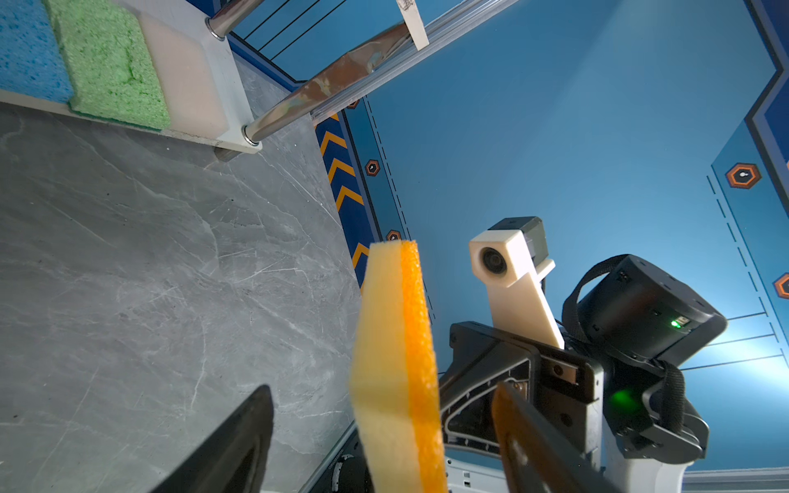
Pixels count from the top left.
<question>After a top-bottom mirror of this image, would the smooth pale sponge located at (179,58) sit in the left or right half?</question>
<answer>left</answer>
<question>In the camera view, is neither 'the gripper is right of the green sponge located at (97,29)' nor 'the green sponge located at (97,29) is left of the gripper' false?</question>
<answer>yes</answer>
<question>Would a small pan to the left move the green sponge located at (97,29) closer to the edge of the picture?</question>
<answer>no</answer>
